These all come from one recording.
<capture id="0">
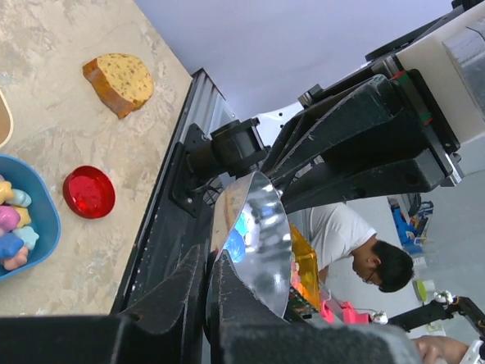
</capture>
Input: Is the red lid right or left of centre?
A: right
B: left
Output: B
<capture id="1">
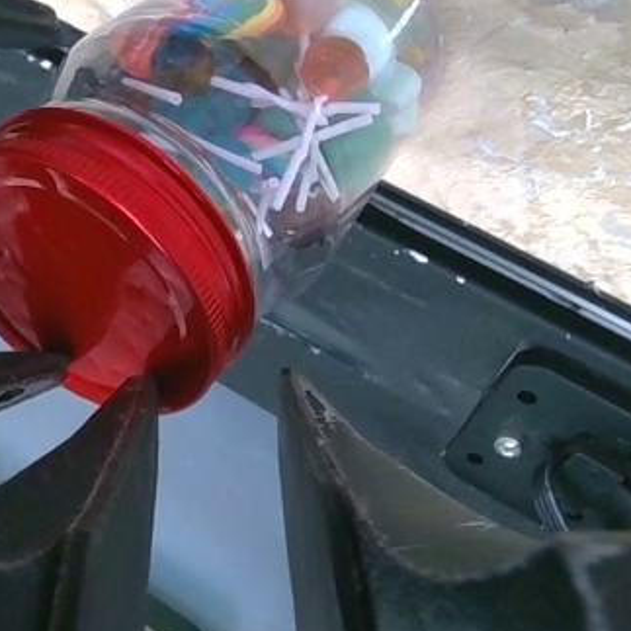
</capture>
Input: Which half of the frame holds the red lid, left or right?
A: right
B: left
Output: B
